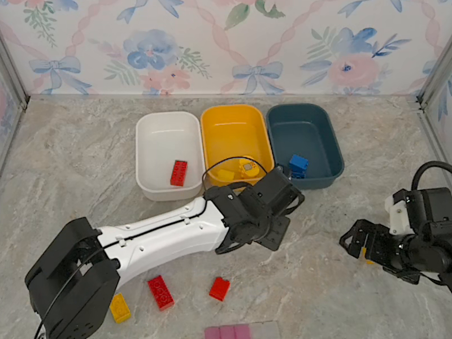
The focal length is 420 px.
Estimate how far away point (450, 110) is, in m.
1.191
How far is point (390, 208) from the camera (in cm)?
77.2
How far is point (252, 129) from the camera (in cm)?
113.6
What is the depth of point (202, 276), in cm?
90.1
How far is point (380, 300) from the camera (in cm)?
87.0
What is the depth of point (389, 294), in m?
0.879
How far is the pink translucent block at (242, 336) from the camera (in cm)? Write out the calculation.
Edge pixels: (204, 338), (280, 333)
True span ≈ 14.8 cm
Apparent span = √((280 − 204)² + (338 − 333)²) = 76 px
Distance = focal length × true span / apparent span = 420 × 14.8 / 76 = 81.8 cm
